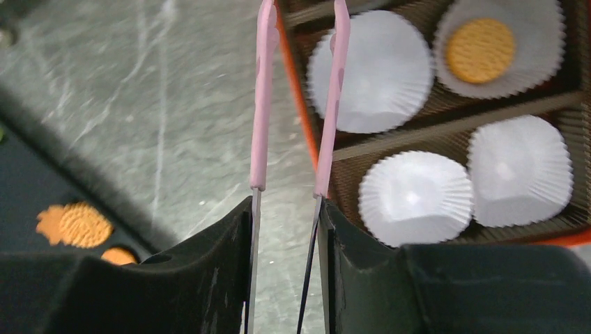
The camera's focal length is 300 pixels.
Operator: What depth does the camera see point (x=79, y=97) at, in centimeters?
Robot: roughly 29.3 centimeters
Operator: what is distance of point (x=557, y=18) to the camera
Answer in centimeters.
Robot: roughly 21.1 centimeters
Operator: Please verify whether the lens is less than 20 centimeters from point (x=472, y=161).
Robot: nope
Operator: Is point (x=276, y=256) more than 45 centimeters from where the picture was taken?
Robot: nope
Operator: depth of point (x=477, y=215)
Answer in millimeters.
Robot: roughly 259 millimeters
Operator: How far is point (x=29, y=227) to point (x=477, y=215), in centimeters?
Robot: roughly 46.8 centimeters
